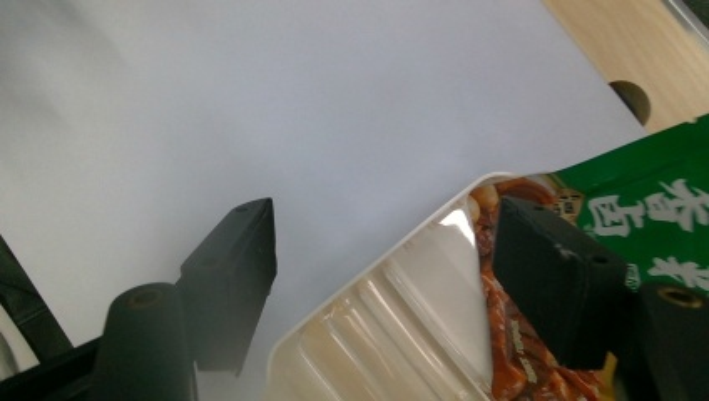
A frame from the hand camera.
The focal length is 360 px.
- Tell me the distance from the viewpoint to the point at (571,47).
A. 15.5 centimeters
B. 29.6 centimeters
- B
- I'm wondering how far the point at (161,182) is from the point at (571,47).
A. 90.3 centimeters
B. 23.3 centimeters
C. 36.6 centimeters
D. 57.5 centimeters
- C
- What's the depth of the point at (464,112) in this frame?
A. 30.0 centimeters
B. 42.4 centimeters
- A
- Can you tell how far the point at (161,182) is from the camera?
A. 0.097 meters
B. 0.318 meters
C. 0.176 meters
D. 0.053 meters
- B
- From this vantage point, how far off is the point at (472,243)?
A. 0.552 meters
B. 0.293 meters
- B
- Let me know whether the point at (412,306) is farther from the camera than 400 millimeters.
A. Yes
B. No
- B
